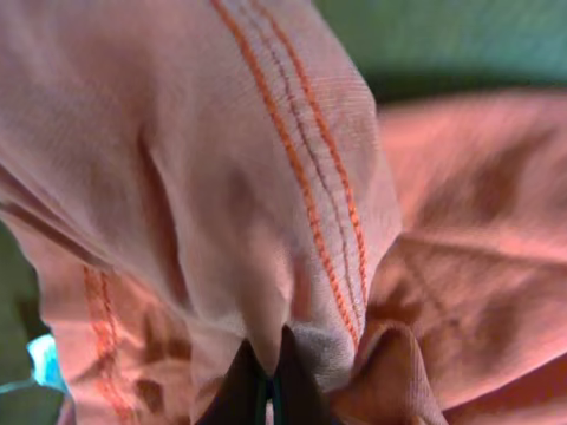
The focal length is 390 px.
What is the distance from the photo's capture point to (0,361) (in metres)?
0.15

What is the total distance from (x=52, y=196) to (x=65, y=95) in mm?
29

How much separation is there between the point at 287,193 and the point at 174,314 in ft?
0.19

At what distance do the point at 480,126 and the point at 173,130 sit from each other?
88mm

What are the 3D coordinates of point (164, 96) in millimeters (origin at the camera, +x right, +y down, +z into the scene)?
(-32, -31, 103)

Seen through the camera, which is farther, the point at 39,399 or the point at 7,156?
the point at 39,399

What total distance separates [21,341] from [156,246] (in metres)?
0.08

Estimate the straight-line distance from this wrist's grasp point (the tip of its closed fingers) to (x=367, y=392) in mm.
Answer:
53

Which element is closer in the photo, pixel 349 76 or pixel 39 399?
pixel 349 76

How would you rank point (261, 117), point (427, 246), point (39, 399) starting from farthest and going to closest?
1. point (39, 399)
2. point (427, 246)
3. point (261, 117)

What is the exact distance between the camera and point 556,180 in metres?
0.12

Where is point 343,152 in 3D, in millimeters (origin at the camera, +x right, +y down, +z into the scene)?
(16, -16, 101)

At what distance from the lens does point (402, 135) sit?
4.36 inches

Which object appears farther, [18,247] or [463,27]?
[18,247]

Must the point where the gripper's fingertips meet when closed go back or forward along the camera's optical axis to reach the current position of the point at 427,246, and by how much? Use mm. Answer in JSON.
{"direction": "forward", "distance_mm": 25}

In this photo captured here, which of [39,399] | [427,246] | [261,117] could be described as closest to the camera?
[261,117]

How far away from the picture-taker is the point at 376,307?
0.13m

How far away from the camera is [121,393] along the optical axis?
0.13 metres

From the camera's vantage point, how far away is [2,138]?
105mm

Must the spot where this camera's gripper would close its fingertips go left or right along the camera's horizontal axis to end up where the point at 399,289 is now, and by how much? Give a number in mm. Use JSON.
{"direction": "right", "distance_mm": 40}

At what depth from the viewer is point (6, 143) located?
10.5 centimetres

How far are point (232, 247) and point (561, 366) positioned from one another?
120mm

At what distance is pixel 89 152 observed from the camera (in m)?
0.11

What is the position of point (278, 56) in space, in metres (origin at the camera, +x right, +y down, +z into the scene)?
(-0.001, -0.039, 0.096)

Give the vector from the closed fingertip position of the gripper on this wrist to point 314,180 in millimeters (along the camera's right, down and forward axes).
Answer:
(11, -42, 4)

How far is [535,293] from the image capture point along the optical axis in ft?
0.40

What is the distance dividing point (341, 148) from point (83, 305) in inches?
3.72
